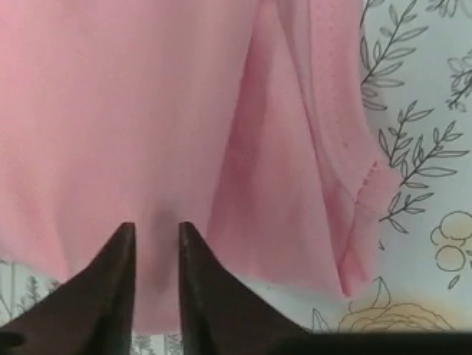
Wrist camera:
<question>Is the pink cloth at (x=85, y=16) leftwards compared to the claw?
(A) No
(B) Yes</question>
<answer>(B) Yes</answer>
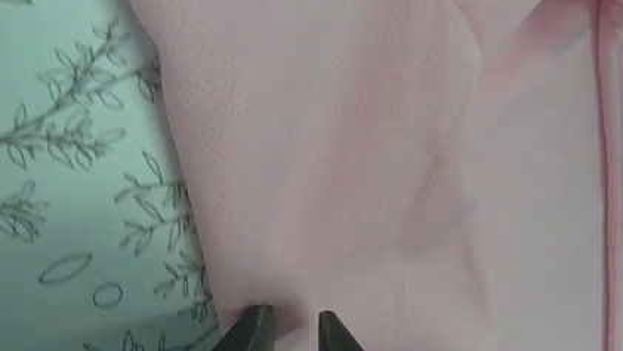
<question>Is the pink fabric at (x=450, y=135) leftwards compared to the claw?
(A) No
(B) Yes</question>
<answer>(A) No</answer>
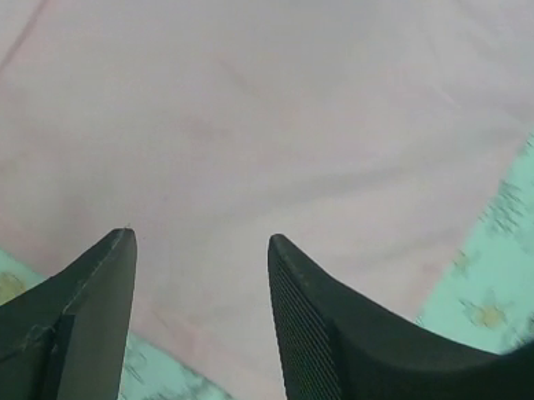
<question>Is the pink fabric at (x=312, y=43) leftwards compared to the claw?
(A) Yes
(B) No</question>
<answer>(B) No</answer>
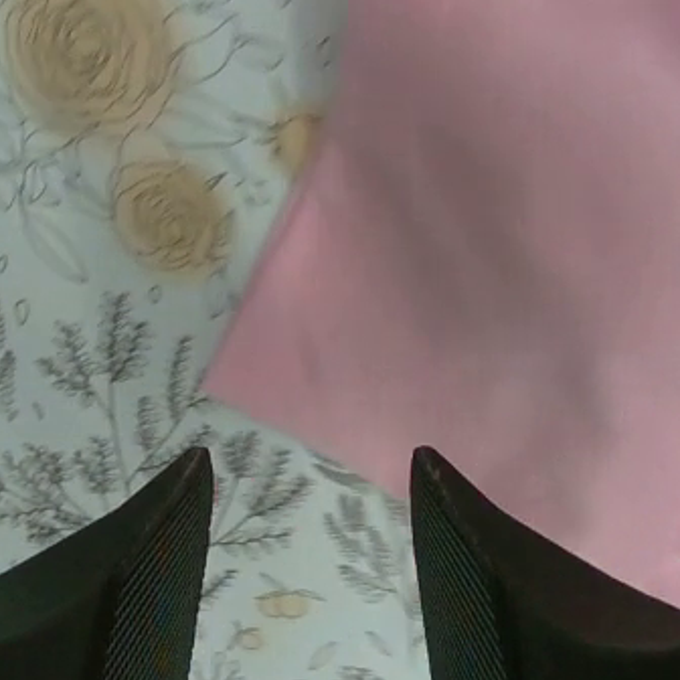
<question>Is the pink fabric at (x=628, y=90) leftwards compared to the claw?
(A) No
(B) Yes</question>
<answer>(A) No</answer>
